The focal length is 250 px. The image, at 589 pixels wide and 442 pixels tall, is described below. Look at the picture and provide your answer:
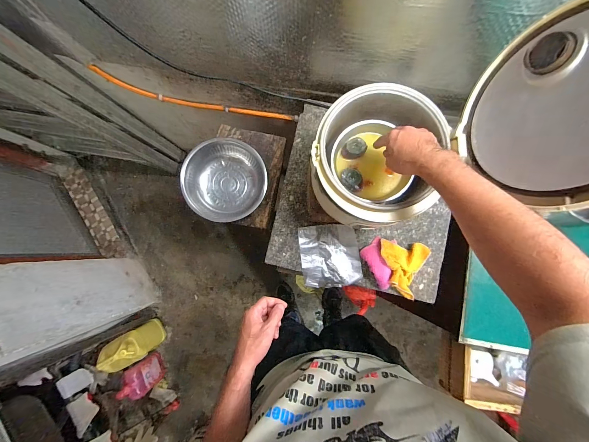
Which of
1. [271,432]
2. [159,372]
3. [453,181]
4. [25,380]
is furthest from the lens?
[159,372]

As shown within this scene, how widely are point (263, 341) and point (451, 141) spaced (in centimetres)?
50.6

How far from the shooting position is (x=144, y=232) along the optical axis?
1.47m

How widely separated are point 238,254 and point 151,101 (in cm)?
86.8

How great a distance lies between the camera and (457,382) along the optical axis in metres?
0.69

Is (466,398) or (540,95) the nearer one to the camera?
(540,95)

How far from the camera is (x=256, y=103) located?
82.3cm

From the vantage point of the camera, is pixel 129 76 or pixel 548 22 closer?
pixel 548 22

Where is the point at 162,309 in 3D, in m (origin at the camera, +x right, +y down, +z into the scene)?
(-0.750, 0.505, 1.417)

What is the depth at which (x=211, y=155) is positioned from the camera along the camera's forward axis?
0.76 meters

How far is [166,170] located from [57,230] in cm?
61.8

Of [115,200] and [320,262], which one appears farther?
[115,200]

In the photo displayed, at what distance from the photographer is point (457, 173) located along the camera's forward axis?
1.115 ft

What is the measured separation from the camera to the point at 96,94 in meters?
0.89

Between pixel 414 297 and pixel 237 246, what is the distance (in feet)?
3.44

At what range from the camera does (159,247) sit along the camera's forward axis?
1.46 m

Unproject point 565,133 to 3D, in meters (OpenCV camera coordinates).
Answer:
(0.370, -0.119, 0.341)

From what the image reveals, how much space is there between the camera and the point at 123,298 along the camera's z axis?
1.13 m

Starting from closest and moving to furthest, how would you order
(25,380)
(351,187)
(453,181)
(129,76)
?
(453,181) → (351,187) → (129,76) → (25,380)

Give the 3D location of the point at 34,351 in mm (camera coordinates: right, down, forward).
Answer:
(-772, 387, 740)

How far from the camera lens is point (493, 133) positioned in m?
0.41

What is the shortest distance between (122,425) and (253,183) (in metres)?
1.60

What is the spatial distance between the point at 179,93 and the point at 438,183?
2.836ft
